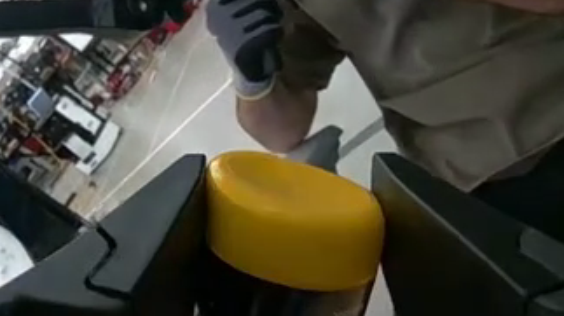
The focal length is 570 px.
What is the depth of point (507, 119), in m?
0.556
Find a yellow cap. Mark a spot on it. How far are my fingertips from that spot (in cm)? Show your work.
Where the fingertips would meet: at (293, 176), depth ≈ 11.0 cm
Yellow cap: at (295, 220), depth ≈ 8.7 cm
Ahead = object depth − fingertip depth = 8.7 − 11.0 = -2.3 cm
Right of the fingertips ≈ -0.2 cm
Down from the fingertips ≈ 0.3 cm
Straight-line distance = √(ahead² + right² + down²) = √((-2.3)² + (-0.2)² + 0.3²) = 2.3 cm
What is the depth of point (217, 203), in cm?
9.2
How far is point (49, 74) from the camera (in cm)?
533.5
